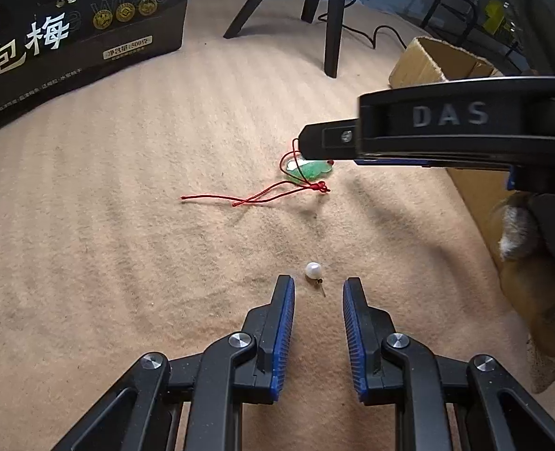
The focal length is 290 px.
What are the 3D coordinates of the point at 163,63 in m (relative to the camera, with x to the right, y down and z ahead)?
(-0.107, -0.141, 0.217)

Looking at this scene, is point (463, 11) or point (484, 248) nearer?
point (484, 248)

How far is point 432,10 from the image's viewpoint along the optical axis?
1270 mm

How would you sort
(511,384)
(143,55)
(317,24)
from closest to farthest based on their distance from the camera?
(511,384)
(143,55)
(317,24)

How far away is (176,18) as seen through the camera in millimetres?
200

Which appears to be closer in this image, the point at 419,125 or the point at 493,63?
the point at 419,125

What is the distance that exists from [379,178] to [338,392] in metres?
0.14

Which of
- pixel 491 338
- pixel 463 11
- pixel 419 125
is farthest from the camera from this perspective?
pixel 463 11

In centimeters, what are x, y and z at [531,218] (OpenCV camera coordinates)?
(9.4, -0.1, 7.8)

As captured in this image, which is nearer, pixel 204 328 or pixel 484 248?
pixel 204 328

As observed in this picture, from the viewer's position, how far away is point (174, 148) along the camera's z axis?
0.17m

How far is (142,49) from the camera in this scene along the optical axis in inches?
8.00

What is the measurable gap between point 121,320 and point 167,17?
23.5cm

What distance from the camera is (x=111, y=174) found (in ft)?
0.52

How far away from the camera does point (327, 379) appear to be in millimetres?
128

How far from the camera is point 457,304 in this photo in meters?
0.16

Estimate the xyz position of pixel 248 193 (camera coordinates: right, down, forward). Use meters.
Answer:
(-0.017, -0.019, 0.171)

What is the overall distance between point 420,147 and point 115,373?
0.15 metres

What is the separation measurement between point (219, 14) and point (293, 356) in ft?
1.18

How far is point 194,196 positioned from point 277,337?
0.10 metres

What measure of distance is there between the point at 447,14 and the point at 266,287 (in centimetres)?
254.7

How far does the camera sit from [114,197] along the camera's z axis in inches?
5.96

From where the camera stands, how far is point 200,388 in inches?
2.48
